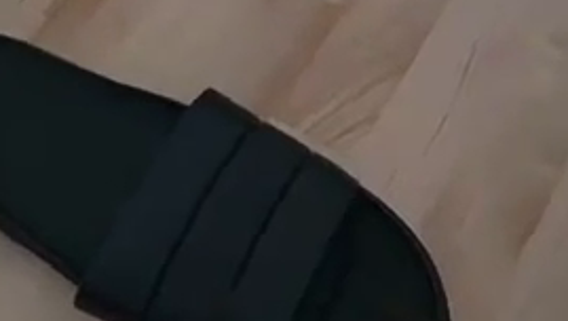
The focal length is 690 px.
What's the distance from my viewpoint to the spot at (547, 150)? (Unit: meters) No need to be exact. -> 0.35 m
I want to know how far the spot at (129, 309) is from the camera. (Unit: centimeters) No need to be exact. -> 25 cm
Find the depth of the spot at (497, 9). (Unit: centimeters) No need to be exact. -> 39 cm
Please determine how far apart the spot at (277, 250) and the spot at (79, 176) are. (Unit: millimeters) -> 102 mm
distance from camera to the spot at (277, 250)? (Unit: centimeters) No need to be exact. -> 26 cm
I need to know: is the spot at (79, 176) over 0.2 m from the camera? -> yes
